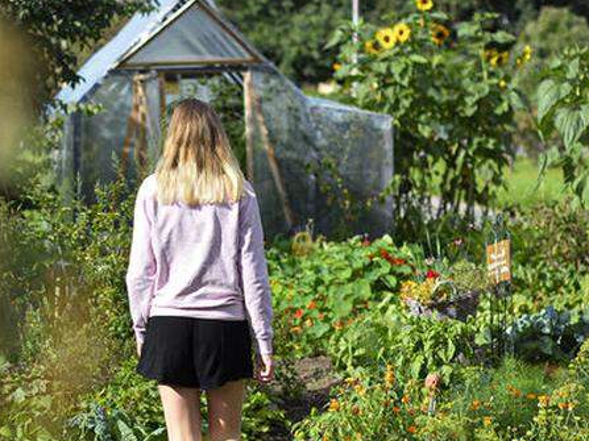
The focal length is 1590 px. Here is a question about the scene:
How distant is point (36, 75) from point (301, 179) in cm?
276

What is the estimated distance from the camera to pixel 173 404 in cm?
475

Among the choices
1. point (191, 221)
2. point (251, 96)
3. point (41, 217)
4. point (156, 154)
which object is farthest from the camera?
point (251, 96)

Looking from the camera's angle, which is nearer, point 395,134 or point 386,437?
point 386,437

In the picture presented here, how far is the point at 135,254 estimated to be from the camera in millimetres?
4806

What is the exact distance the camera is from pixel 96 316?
21.3 feet

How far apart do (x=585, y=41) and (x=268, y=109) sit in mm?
23299

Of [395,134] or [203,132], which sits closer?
[203,132]

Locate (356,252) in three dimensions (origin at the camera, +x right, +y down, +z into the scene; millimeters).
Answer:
(350, 180, 9049)

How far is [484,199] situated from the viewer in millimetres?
11554

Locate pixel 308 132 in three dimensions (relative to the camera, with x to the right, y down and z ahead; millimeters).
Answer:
(101, -632, 11421)

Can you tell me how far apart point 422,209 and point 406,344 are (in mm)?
5324

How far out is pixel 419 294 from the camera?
7.23 metres

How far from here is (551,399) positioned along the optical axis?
218 inches

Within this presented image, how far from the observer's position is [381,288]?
8864 mm

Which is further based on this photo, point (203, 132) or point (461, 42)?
point (461, 42)

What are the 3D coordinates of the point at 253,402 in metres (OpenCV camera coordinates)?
(-0.17, 0.74, 6.41)

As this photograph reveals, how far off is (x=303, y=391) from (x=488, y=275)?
138 centimetres

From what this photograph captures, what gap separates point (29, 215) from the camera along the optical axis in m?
6.59

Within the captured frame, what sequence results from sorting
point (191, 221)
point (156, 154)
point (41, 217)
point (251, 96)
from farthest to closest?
1. point (251, 96)
2. point (156, 154)
3. point (41, 217)
4. point (191, 221)

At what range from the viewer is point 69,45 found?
9854 millimetres

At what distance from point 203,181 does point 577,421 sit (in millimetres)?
1751

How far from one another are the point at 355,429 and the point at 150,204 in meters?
1.13
